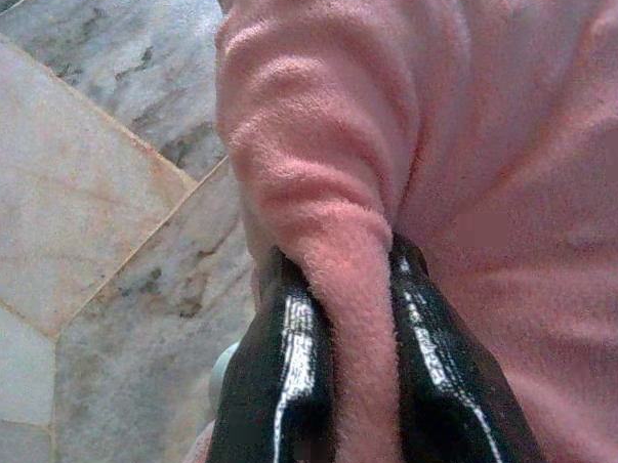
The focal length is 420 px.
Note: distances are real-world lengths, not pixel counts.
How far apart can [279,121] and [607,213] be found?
76mm

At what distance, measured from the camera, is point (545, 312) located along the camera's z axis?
8.8 centimetres

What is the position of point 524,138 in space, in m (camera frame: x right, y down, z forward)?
(0.052, -0.022, 0.098)

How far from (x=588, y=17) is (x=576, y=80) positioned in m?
0.015

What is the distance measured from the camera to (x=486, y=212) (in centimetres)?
10.0

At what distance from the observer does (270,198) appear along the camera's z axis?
0.076m

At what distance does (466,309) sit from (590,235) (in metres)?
0.033

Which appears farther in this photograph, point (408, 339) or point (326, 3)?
point (326, 3)

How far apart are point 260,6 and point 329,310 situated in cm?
6.9

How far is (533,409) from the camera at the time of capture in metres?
0.079

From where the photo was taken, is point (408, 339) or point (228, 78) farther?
point (228, 78)

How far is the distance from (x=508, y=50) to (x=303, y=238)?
0.069 m

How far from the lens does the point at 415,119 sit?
0.296 feet

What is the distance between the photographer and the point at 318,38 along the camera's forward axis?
86 mm

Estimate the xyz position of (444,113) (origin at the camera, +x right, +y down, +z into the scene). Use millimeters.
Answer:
(31, -27, 95)

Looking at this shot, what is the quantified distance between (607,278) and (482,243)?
1.04 inches

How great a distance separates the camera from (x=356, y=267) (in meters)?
0.066

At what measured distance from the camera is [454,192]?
0.326 feet

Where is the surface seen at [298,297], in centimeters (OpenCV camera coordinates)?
(-0.1, 1.0, 6.5)

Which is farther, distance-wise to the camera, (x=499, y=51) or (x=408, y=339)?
(x=499, y=51)

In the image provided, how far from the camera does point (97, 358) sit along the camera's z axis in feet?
1.758
